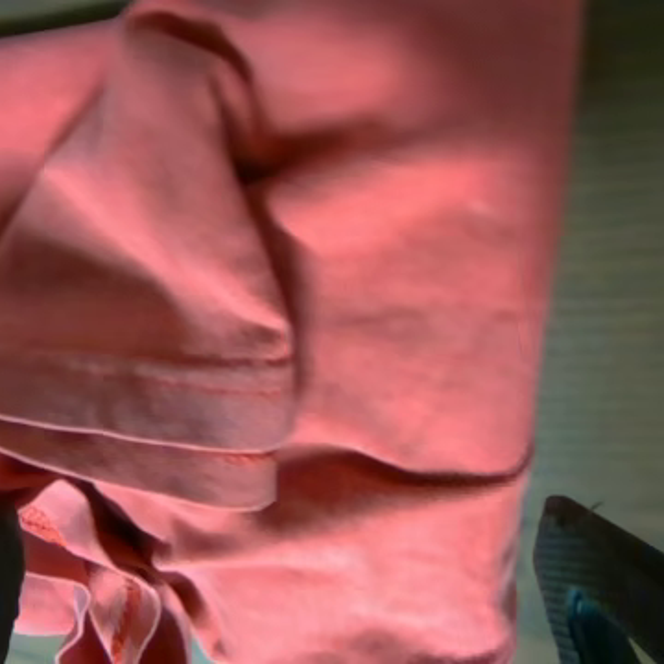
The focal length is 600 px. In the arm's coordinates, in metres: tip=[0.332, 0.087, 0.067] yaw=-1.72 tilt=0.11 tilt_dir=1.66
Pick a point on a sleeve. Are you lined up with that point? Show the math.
Sleeve: at (244, 349)
Where the gripper would land: (298, 380)
Gap right in the image ≈ -0.013 m
Gap up in the image ≈ 0.008 m
Image right, in the arm's axes = (cos(yaw), sin(yaw)) = (cos(-1.72), sin(-1.72)) = (-0.149, -0.989)
Image up, in the arm's axes = (-sin(yaw), cos(yaw)) = (0.989, -0.149)
Move = gap right · image right + gap up · image up = -0.013 · (-0.149, -0.989) + 0.008 · (0.989, -0.149) = (0.010, 0.012) m
Target = tip + move = (0.332, 0.087) + (0.010, 0.012) = (0.342, 0.099) m
Length of the move = √(0.010² + 0.012²) = 0.016 m
Lined up (within 0.02 m)? 0.016 < 0.02, so yes
